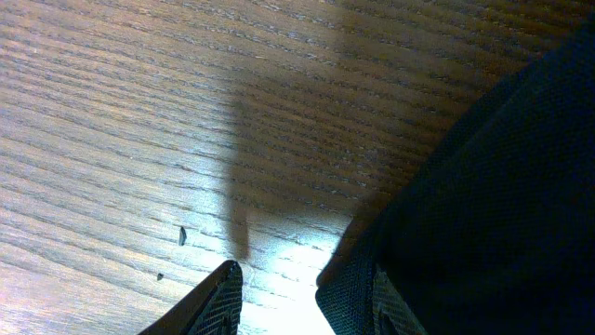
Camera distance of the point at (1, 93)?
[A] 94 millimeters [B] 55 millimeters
A
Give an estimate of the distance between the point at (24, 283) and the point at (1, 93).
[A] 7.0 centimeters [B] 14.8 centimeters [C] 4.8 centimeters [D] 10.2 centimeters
A
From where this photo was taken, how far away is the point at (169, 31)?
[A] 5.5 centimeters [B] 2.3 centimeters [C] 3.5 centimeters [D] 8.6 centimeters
D
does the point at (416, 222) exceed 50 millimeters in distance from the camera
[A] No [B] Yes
B
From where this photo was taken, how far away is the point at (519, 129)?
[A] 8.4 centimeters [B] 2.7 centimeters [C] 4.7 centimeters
A
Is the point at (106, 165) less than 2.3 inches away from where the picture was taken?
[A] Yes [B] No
B
